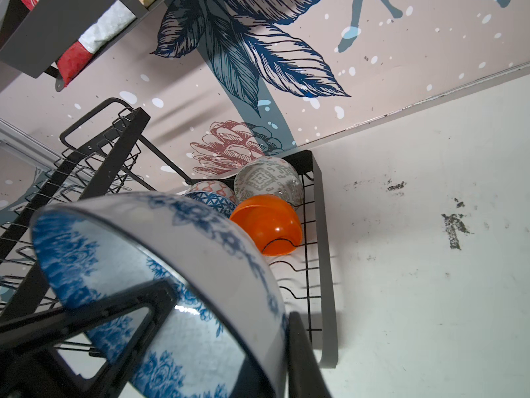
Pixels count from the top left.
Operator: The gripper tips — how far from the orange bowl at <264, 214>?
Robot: 23.5 centimetres.
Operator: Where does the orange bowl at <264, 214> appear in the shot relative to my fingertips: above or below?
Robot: Above.
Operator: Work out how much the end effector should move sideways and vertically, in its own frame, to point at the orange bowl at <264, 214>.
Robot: 2.4 centimetres left / 8.1 centimetres down.
